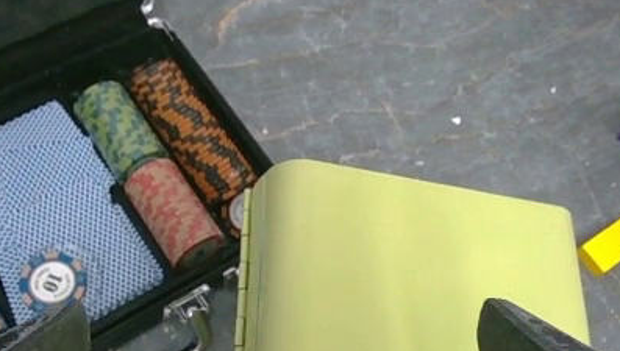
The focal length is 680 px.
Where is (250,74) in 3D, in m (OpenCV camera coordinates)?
(-0.049, -0.081, 0.556)

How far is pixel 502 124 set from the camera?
56.6 centimetres

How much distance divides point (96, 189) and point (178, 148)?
64 mm

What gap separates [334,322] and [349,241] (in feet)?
0.117

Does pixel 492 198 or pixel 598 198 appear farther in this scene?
pixel 598 198

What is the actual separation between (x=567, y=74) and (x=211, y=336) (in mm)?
387

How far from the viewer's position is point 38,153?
46.3 cm

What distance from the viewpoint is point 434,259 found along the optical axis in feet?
0.929

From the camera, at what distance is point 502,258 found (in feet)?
0.964

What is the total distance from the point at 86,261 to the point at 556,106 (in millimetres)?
402

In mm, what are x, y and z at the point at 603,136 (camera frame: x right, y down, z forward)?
(246, -32, 575)

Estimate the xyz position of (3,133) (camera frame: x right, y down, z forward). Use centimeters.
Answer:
(-21.4, -2.9, 46.9)

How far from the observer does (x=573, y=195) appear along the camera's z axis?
542 mm

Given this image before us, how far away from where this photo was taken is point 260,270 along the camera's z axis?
279mm

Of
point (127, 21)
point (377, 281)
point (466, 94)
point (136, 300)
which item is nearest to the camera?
point (377, 281)

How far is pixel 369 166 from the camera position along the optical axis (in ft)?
1.733

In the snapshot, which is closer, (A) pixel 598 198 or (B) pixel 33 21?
(B) pixel 33 21

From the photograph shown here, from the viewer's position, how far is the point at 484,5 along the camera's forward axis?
0.631 m

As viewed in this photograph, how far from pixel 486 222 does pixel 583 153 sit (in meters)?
0.302

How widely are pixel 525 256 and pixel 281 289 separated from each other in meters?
0.113

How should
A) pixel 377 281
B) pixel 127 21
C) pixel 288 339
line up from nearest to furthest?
pixel 288 339, pixel 377 281, pixel 127 21

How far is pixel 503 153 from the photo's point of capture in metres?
0.552

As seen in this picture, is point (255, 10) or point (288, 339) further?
point (255, 10)
